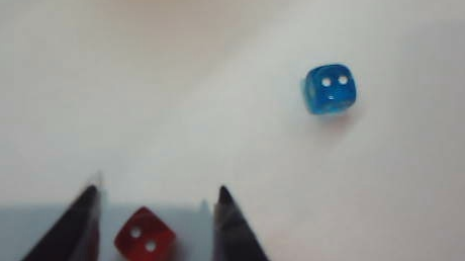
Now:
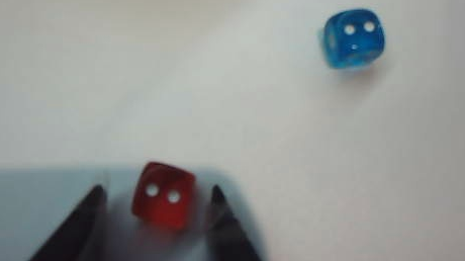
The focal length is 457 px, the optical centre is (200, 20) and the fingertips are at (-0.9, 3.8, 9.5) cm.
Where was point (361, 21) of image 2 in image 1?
[336, 75]
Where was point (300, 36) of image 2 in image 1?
[285, 85]
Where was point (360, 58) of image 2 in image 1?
[336, 106]
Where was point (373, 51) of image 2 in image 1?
[346, 100]
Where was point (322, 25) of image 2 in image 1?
[304, 76]
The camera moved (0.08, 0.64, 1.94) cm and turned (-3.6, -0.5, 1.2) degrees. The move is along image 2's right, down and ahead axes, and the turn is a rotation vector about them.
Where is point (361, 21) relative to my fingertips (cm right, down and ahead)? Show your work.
In image 1: (336, 75)
Lens distortion: small
Corrected for the turn = (336, 75) rotated by (3.6, 0.5, -1.2) degrees = (340, 43)
Shift in y = 43 - 21 = 22 px
Pixels from centre = 43 - 20 = 23 px
Depth = (focal length * move down - pixels from centre * move ahead) / shift = (457 * 0.64 - 23 * 1.94) / 22 = (292.48 - 44.62) / 22 = 247.86 / 22 = 11.3 cm
Right of the camera = (x - centre x) * depth / focal length = (361 - 200) * 11.3 / 457 = 4.0 cm
Down from the camera = (y - centre y) * depth / focal length = (21 - 20) * 11.3 / 457 = 0.0 cm
From the fingertips = (right, down, depth) - fingertips = (4.0, 0.0, 11.3) - (-0.9, 3.8, 9.5) = (4.9, -3.8, 1.8) cm
If I closed now, would that point be between the fingertips? no
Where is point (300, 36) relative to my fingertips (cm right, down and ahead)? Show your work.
In image 1: (285, 85)
Lens distortion: small
Corrected for the turn = (285, 85) rotated by (3.6, 0.5, -1.2) degrees = (290, 54)
Shift in y = 54 - 36 = 18 px
Pixels from centre = 54 - 20 = 34 px
Depth = (focal length * move down - pixels from centre * move ahead) / shift = (457 * 0.64 - 34 * 1.94) / 18 = (292.48 - 65.96) / 18 = 226.52 / 18 = 12.6 cm
Right of the camera = (x - centre x) * depth / focal length = (300 - 200) * 12.6 / 457 = 2.8 cm
Down from the camera = (y - centre y) * depth / focal length = (36 - 20) * 12.6 / 457 = 0.4 cm
From the fingertips = (right, down, depth) - fingertips = (2.8, 0.4, 12.6) - (-0.9, 3.8, 9.5) = (3.7, -3.4, 3.1) cm
If I closed now, would that point be between the fingertips? no
